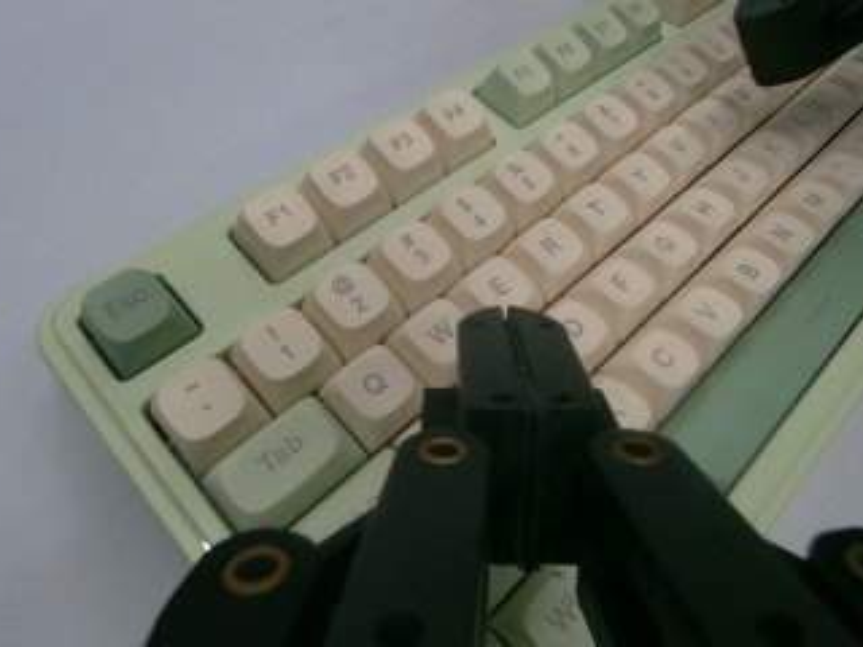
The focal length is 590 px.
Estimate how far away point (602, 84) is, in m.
0.18
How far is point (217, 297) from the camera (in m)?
0.13
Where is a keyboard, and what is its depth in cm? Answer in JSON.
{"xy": [729, 222], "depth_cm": 15.7}
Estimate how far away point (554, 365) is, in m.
0.08
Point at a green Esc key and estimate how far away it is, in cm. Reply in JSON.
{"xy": [138, 322], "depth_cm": 12.0}
